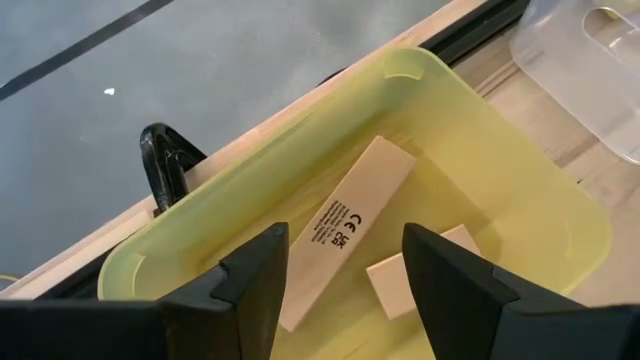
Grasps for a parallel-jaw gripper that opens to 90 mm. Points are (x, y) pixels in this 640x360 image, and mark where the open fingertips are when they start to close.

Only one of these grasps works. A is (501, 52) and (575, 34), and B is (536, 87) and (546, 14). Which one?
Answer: A

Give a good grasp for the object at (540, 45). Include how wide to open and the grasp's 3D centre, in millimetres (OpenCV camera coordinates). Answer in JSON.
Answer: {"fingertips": [[512, 49], [563, 37]], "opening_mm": 34, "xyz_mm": [139, -90, 206]}

